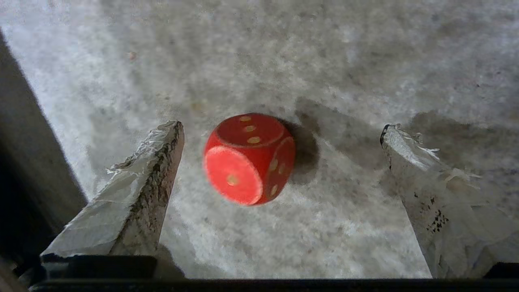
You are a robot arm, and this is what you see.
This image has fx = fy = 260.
Wider than 1 inch? I mean the red die at pixel (249, 158). Yes.
Estimate depth: the red die at pixel (249, 158). Give it in inches. Looks like 6.2 inches.
